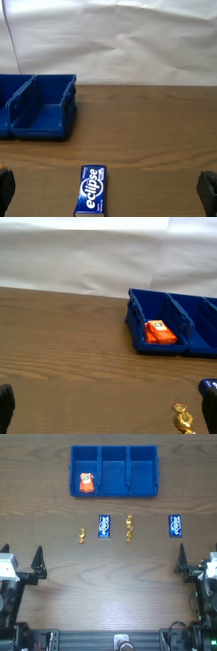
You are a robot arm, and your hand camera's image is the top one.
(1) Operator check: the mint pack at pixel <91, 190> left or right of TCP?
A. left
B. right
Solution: A.
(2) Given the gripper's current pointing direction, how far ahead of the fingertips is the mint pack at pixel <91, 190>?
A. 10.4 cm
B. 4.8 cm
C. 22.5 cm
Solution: A.
